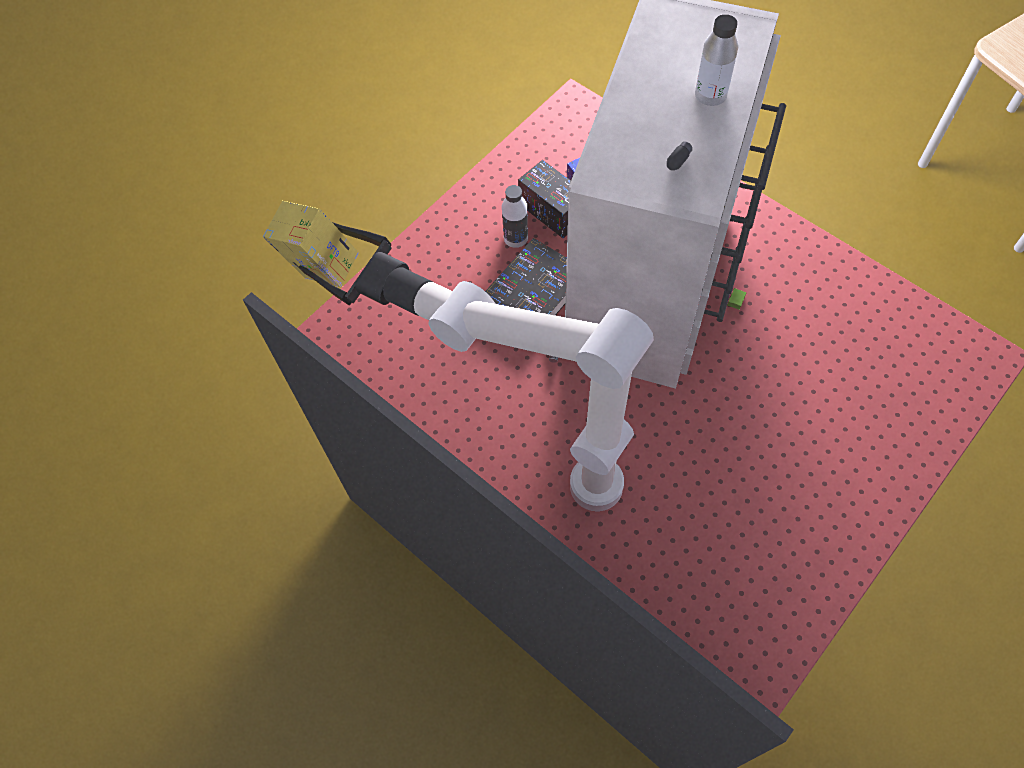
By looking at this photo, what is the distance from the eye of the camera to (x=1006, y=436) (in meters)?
2.445

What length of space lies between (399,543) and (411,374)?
809mm

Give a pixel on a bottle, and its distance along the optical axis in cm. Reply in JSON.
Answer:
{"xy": [717, 62], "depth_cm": 126.3}

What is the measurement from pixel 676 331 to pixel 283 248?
625mm

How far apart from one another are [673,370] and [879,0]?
2.252 m

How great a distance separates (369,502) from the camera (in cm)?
224.1

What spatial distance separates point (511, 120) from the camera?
118.00 inches

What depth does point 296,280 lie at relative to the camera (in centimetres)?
274.5

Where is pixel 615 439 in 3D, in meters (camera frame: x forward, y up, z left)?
(1.350, -0.080, -0.149)

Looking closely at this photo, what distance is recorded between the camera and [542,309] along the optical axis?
1.702 meters

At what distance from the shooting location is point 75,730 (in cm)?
219.1

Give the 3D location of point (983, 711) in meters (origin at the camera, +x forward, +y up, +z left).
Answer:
(2.141, -0.746, -1.073)

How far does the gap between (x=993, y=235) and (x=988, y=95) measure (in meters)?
0.550

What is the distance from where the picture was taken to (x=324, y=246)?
4.732 feet

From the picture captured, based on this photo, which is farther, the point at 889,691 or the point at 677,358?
the point at 889,691

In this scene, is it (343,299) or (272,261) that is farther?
(272,261)

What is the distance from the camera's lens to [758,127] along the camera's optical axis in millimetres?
2949
